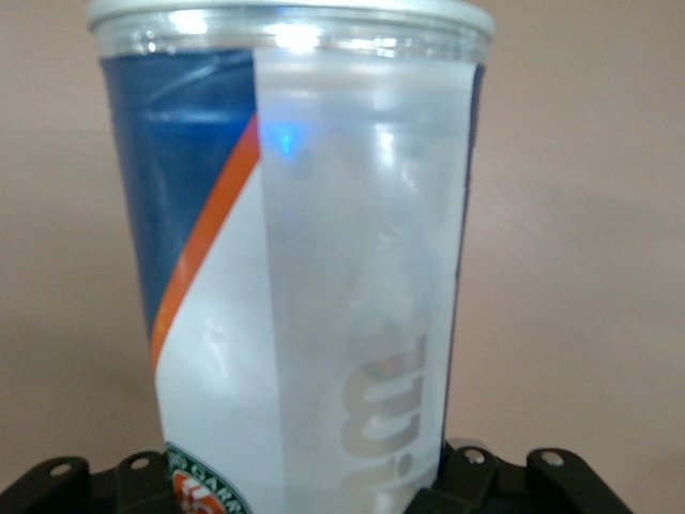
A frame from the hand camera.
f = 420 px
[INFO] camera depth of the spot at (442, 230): 106 millimetres.
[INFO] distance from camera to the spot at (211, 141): 77 millimetres.
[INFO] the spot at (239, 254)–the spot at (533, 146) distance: 242 millimetres.
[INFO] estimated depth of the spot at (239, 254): 81 millimetres.
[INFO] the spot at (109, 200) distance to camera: 284 millimetres.
